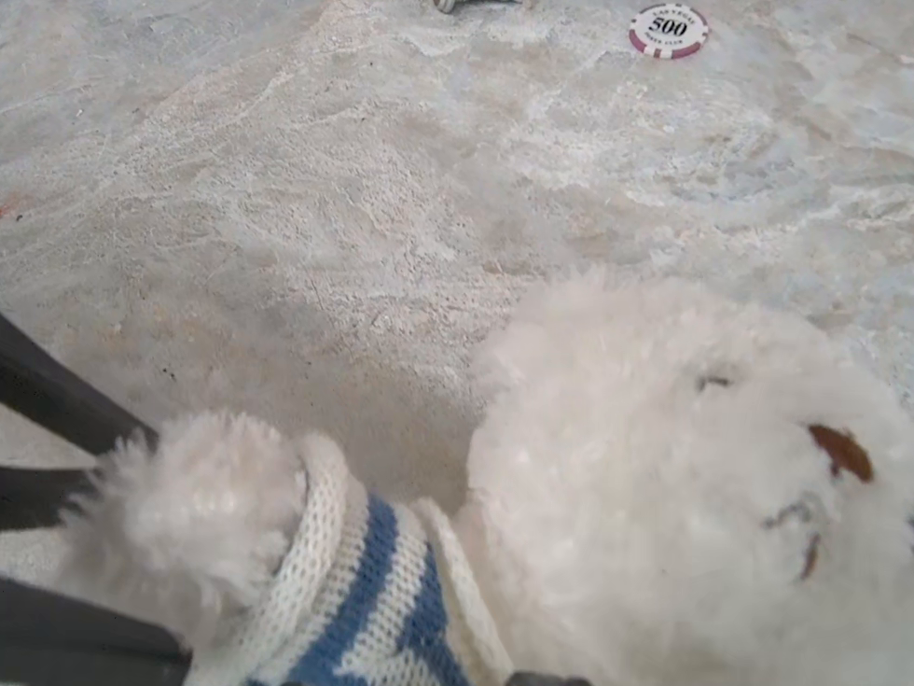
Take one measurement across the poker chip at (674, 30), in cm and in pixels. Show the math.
Actual size ≈ 4.1 cm
Edges: (629, 30), (709, 30)
Apparent size = 709 - 629 = 80 px
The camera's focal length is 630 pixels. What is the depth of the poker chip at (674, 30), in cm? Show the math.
Distance from the camera = focal length * actual size / apparent size = 630 * 4.1 / 80 = 32.3 cm
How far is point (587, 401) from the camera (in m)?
0.15
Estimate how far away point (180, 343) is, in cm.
28.2
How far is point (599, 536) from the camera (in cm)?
13.3
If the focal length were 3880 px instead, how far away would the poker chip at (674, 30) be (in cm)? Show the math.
Distance from the camera = focal length * actual size / apparent size = 3880 * 4.1 / 80 = 198.8 cm
